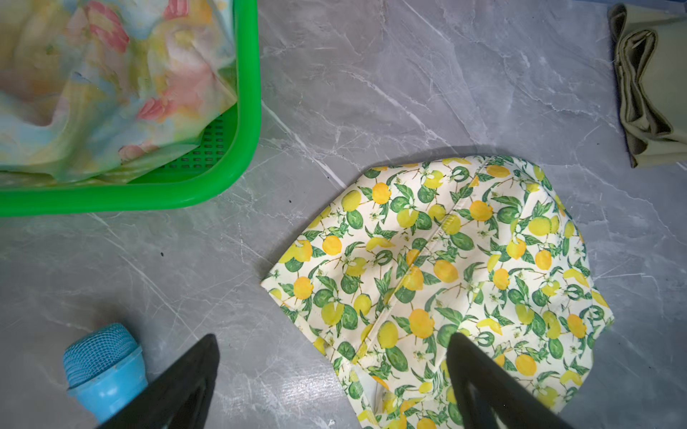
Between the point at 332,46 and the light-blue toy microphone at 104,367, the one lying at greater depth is the point at 332,46.
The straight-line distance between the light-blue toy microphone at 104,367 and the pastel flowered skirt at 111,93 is 212 millimeters.
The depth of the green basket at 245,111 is 179 millimeters.
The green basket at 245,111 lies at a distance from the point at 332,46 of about 184 millimeters.
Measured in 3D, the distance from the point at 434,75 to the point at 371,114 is 107 millimeters.
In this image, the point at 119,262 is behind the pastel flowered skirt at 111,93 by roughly 37 millimeters.
